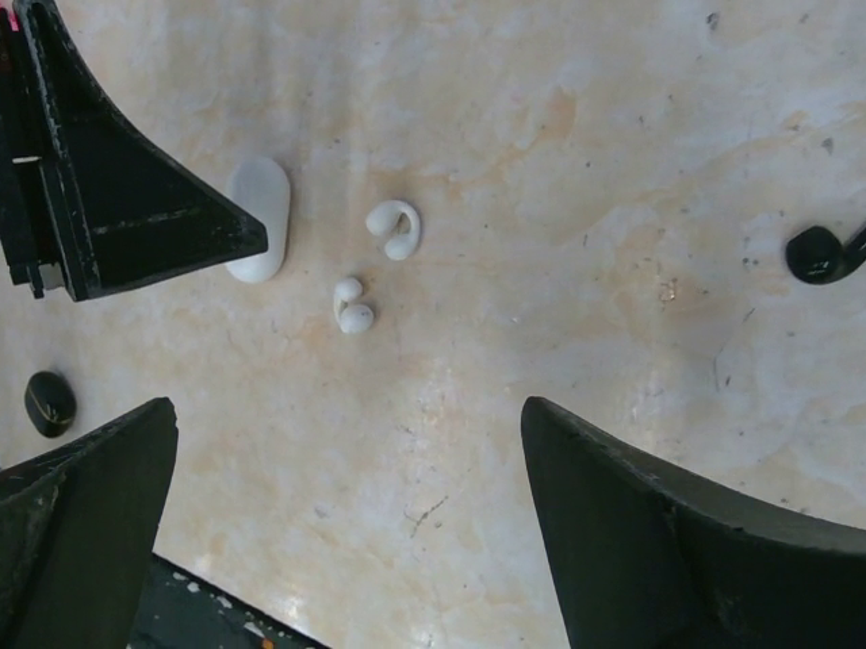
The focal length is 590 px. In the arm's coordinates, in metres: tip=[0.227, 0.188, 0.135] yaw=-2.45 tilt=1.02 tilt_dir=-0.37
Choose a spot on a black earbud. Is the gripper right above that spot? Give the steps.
Black earbud: pixel (824, 260)
Going straight down, the gripper lands at: (531, 371)
Error right in the image ~ 0.096 m
Error up in the image ~ 0.041 m
Image right, in the arm's axes = (cos(yaw), sin(yaw)) = (cos(-2.45), sin(-2.45)) = (-0.770, -0.638)
Image up, in the arm's axes = (-sin(yaw), cos(yaw)) = (0.638, -0.770)
Move = error right * image right + error up * image up = 0.096 * (-0.770, -0.638) + 0.041 * (0.638, -0.770) = (-0.048, -0.093) m
Target = tip + move = (0.227, 0.188) + (-0.048, -0.093) = (0.179, 0.095) m
Distance to move = sqrt((-0.048)**2 + (-0.093)**2) = 0.105 m
Lined up (within 0.02 m)? 0.105 >= 0.02, so no
